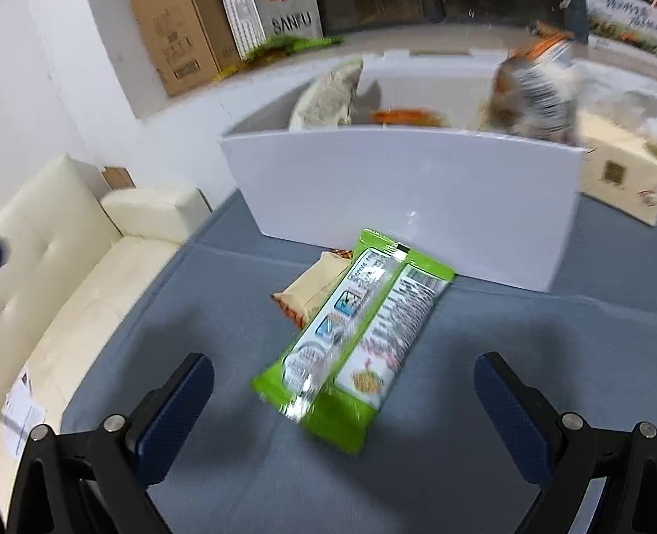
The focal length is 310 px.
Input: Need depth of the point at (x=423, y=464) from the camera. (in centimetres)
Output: around 14.3 cm
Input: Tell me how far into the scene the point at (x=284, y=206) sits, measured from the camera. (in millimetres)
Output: around 270 mm
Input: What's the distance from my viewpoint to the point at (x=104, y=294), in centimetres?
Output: around 78.1 cm
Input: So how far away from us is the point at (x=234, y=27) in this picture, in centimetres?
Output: around 61.8 cm
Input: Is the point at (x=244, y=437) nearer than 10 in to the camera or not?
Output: yes
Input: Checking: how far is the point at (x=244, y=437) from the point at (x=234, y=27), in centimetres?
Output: around 88.1 cm
